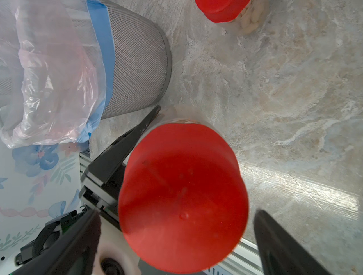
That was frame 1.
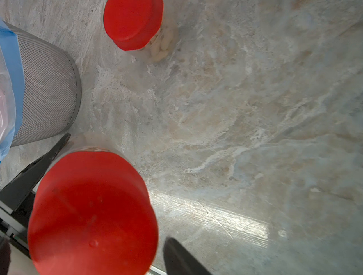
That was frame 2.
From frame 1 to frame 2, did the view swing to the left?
no
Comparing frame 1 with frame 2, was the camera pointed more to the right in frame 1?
no
